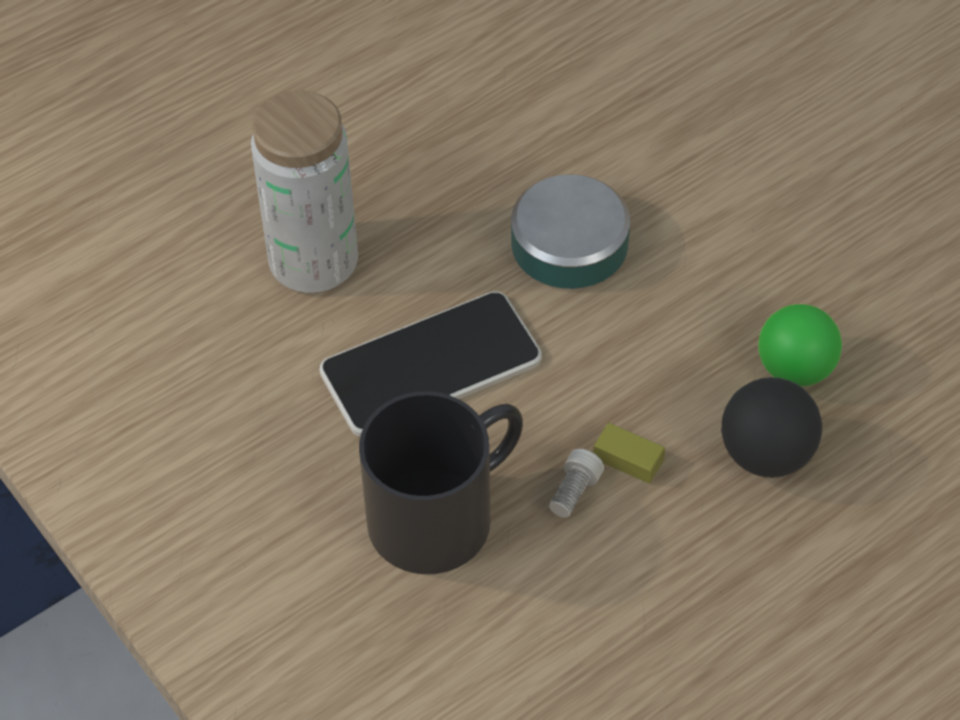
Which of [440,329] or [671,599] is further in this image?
[440,329]

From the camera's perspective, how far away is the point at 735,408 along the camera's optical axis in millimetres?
1439

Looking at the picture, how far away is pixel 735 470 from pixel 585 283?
181 millimetres

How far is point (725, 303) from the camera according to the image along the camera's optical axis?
155.9cm

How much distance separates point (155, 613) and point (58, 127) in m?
0.43

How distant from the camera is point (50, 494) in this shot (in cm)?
147.2

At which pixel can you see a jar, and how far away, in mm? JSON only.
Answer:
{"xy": [305, 190], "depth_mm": 1471}

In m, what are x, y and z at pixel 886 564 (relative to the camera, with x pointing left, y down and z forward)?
(-0.266, 0.134, 1.432)

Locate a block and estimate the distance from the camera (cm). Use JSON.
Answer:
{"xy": [629, 453], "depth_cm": 146.5}

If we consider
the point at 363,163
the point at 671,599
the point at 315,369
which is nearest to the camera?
the point at 671,599

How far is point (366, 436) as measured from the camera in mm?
1392

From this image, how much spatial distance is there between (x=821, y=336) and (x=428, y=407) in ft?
0.90

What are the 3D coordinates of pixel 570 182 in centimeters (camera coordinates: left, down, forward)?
(-6.5, -12.8, 158.1)

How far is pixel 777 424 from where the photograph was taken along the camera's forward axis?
1.42 metres

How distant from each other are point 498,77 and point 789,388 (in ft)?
1.29

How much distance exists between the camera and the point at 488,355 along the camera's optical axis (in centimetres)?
152.5

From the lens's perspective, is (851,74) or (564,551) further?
(851,74)

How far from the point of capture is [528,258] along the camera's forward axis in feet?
5.10

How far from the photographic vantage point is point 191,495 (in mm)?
1470
